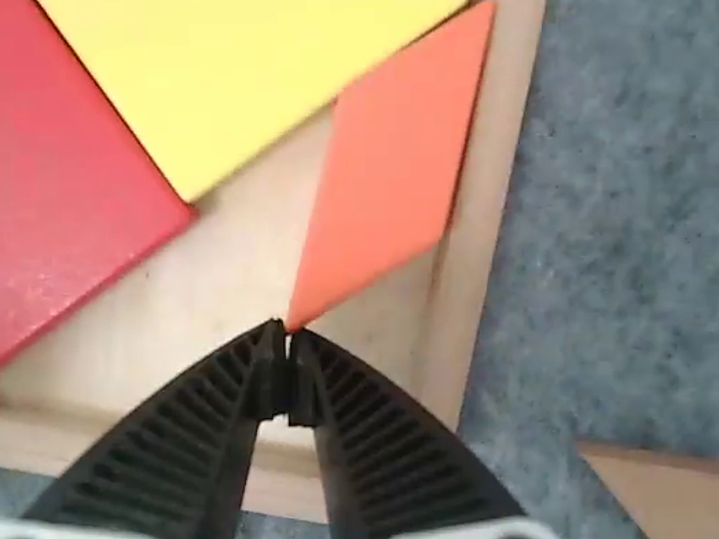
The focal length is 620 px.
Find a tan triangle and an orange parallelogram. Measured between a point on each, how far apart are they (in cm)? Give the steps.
Tan triangle: pixel (671, 505), depth ≈ 13.2 cm
Orange parallelogram: pixel (391, 173), depth ≈ 12.5 cm
Difference across the image ≈ 9.2 cm
Depth difference = 13.2 − 12.5 = 0.7 cm
Straight-line distance = √(difference across the image² + depth difference²) = √(9.2² + 0.7²) = 9.2 cm
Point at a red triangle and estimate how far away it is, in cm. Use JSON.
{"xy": [35, 215], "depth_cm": 12.5}
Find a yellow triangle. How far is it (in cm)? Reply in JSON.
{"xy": [211, 52], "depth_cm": 12.3}
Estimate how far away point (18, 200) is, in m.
0.125
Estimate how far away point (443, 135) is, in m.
0.125
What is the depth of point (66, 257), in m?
0.126
